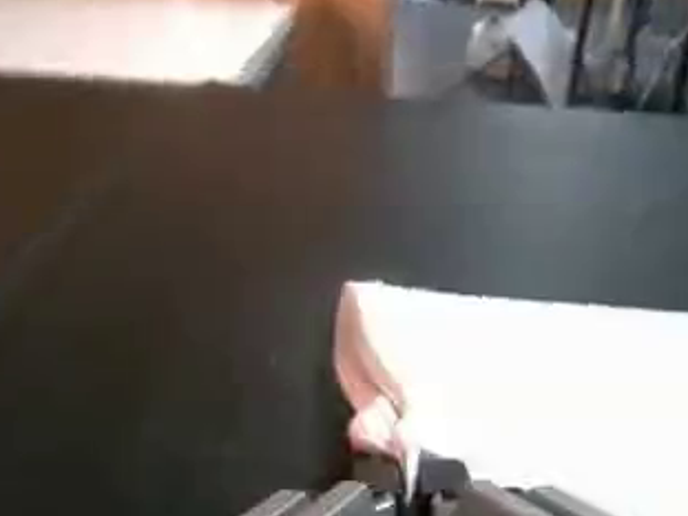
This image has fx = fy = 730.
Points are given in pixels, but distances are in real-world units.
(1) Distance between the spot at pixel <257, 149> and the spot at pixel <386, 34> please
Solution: 598 mm
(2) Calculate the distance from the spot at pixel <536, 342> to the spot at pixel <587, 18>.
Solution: 3260 mm
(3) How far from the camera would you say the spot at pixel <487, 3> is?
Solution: 5652 mm
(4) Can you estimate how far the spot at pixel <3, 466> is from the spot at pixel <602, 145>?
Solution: 440 mm
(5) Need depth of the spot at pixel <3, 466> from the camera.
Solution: 233 mm
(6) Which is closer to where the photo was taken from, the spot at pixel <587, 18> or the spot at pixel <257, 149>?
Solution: the spot at pixel <257, 149>
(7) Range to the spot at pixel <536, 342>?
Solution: 268 mm
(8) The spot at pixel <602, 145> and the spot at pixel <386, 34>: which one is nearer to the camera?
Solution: the spot at pixel <602, 145>
